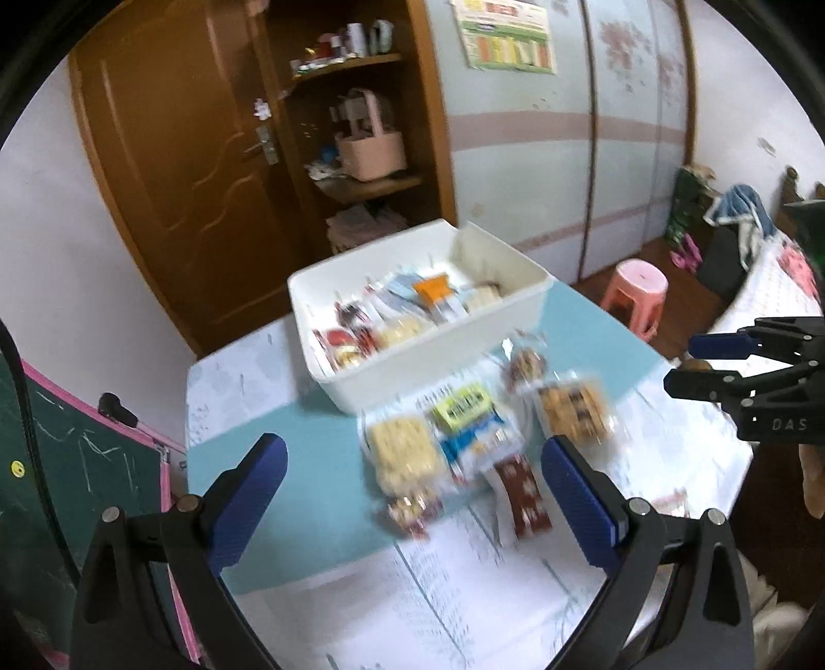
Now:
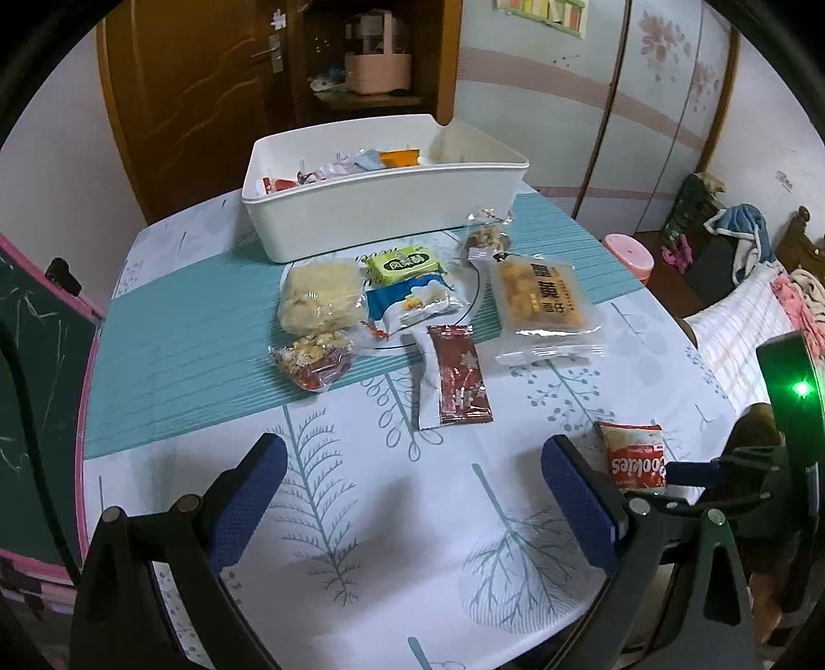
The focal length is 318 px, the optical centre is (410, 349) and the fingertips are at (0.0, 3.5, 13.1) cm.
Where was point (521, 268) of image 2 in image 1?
[559, 398]
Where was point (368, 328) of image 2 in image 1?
[449, 476]
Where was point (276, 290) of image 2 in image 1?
[357, 443]
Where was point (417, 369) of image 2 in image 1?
[491, 498]
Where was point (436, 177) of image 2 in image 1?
[476, 324]
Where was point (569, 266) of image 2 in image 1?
[596, 379]
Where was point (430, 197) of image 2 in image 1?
[473, 337]
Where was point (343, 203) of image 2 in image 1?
[402, 365]
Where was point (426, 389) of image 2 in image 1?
[502, 517]
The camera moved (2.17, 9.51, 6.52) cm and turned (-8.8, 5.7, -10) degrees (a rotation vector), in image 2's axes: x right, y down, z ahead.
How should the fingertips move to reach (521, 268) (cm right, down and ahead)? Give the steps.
In image 1: (559, 398)
Lens distortion: too large to triangulate
Depth by eye ≈ 24.8 cm
Right of the camera ≈ 9.3 cm
Down from the camera ≈ -6.8 cm
From the fingertips = (right, down, depth) − fingertips = (9.3, -6.8, 24.8) − (0.0, 3.5, 13.1) = (9.3, -10.3, 11.7) cm
Between the fingers? no
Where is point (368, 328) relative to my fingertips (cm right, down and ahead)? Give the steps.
In image 1: (449, 476)
Lens distortion: too large to triangulate
Depth by eye ≈ 24.0 cm
Right of the camera = (x − centre x) × depth ÷ focal length = (368 − 410) × 24.0 ÷ 318 = -3.2 cm
Down from the camera = (y − centre y) × depth ÷ focal length = (328 − 349) × 24.0 ÷ 318 = -1.6 cm
From the fingertips = (right, down, depth) − fingertips = (-3.2, -1.6, 24.0) − (0.0, 3.5, 13.1) = (-3.2, -5.1, 10.9) cm
Between the fingers? no
